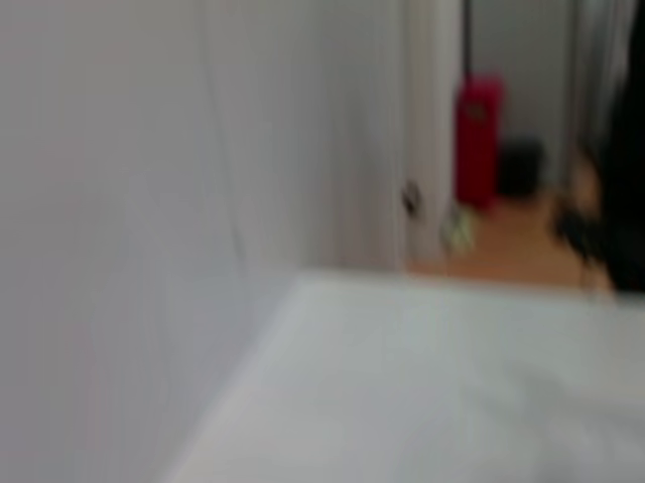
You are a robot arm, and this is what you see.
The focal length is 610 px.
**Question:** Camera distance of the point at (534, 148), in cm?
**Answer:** 223.3 centimeters

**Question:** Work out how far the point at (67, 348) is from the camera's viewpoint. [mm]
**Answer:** 452 millimeters

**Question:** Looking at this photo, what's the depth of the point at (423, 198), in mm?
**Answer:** 1941 millimeters

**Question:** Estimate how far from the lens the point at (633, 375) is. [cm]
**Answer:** 67.8 centimeters

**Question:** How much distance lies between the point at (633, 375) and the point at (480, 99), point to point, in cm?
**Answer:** 158.8 centimeters

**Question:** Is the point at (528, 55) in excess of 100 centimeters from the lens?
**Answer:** Yep

